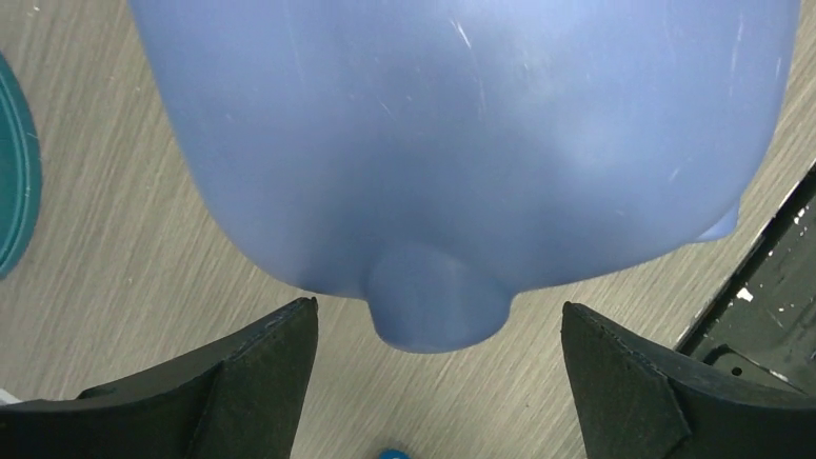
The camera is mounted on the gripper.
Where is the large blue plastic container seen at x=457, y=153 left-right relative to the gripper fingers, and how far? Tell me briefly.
5 mm right, roughly.
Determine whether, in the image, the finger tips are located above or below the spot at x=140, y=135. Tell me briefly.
The finger tips appear below the spot at x=140, y=135 in the image.
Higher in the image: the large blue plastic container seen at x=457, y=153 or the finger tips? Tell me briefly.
The large blue plastic container seen at x=457, y=153 is higher in the image.
